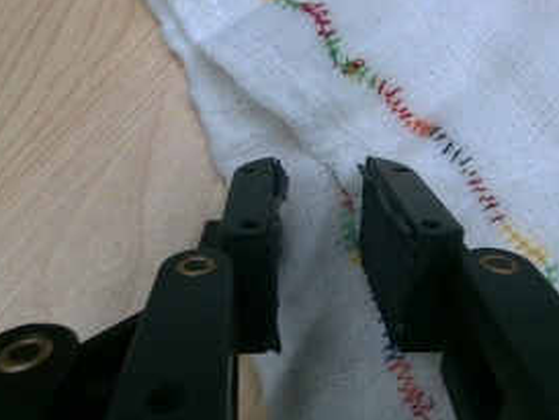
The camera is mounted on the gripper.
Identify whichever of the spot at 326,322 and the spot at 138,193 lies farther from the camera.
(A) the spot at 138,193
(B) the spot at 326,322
A
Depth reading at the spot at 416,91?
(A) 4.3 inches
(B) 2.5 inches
A
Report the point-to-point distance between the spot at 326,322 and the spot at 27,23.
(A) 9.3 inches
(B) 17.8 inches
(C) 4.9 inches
C
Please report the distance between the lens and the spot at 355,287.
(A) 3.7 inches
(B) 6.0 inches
A
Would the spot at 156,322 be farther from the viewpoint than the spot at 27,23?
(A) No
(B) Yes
A
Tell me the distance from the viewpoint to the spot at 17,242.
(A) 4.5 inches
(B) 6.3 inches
A
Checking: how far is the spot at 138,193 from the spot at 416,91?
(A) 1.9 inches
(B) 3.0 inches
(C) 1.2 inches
B
